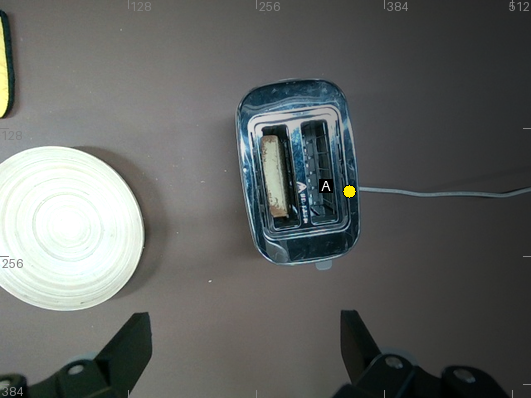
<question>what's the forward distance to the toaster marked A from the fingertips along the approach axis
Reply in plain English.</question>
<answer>10.9 in more.</answer>
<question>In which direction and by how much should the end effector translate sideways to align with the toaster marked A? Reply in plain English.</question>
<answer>I'd say 4.9 in to the right.</answer>
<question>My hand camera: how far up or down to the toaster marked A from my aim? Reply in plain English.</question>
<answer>Around 1.6 in up, I think.</answer>
